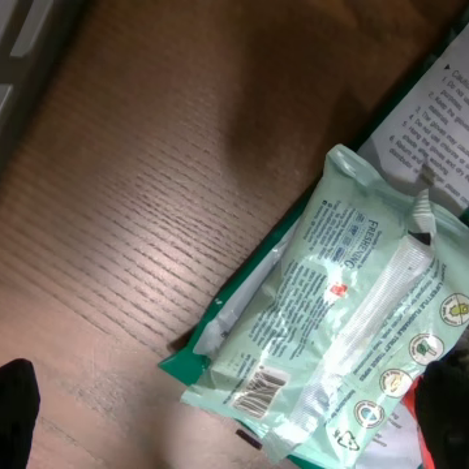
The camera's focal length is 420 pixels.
In the photo, the pale green packet at column 357, row 313 is found to the right of the gripper.
The forward offset of the pale green packet at column 357, row 313 from the gripper's fingertips along the gripper's axis is 6.5 cm.
